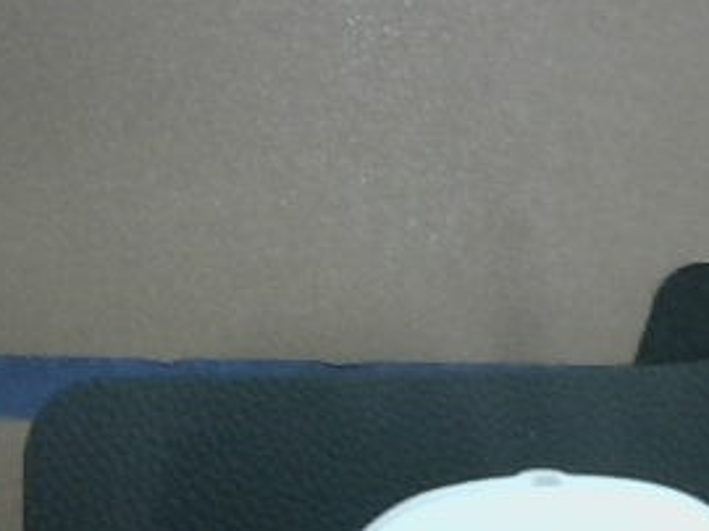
* **sensor-to-spot at column 232, row 411 distance (centimetres):** 19
* **the spot at column 497, row 400 depth estimate (centimetres):** 20
* **the spot at column 497, row 400 to the spot at column 694, row 243 straight line (centimetres):** 5
* **depth at the spot at column 476, row 198 (centimetres):** 21
* **the spot at column 439, row 274 z distance from camera (centimetres):** 21
* **spatial distance the spot at column 439, row 274 to the spot at column 571, row 172 (centimetres):** 3
* **the spot at column 694, row 243 camera range (centimetres):** 22
* **lens-to-spot at column 571, row 172 distance (centimetres):** 22
